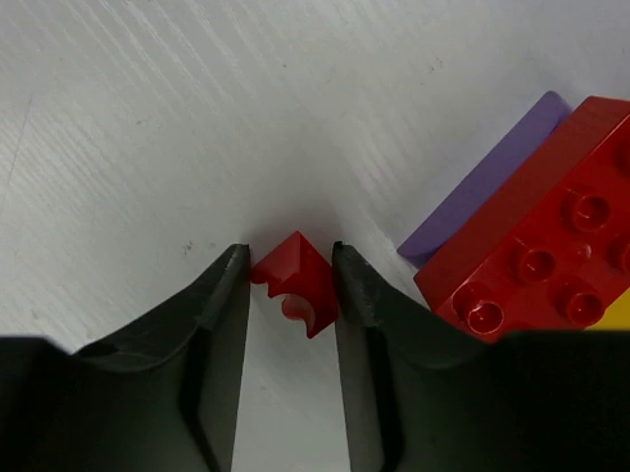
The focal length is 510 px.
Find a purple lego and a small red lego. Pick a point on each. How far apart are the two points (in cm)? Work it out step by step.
Purple lego: at (486, 187), depth ≈ 13.4 cm
Small red lego: at (297, 280), depth ≈ 13.1 cm
Gap across the image ≈ 5.6 cm
Depth gap = 13.4 − 13.1 = 0.3 cm
Total distance = √(gap across the image² + depth gap²) = √(5.6² + 0.3²) = 5.6 cm
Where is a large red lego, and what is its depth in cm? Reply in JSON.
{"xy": [576, 217], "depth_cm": 10.9}
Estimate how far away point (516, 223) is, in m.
0.112
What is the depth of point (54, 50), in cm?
13.5
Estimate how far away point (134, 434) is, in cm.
5.4
